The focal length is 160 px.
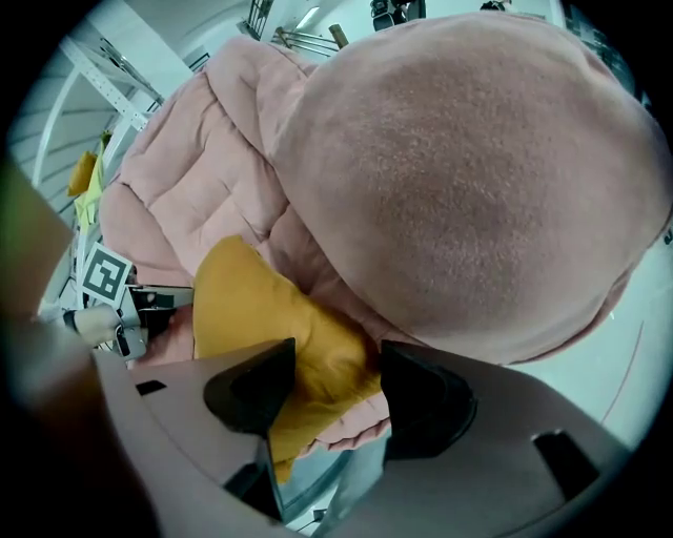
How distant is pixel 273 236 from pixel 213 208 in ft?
0.675

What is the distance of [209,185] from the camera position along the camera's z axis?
0.298m

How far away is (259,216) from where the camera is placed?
319 mm

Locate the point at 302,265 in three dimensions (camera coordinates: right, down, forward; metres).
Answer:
(-0.049, -0.001, 0.221)

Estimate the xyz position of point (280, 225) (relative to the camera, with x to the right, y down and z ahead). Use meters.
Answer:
(-0.109, -0.078, 0.291)

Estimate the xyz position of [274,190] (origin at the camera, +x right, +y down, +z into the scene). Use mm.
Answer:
(-128, -156, 299)

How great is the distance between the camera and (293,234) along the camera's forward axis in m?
0.246

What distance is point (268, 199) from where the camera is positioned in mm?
303

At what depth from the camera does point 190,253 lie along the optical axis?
1.042 feet

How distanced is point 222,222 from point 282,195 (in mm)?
170

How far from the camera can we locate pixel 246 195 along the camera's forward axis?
30.4cm

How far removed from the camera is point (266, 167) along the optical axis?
0.942 feet

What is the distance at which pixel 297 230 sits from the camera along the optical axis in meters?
0.242

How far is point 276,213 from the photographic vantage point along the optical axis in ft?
1.044
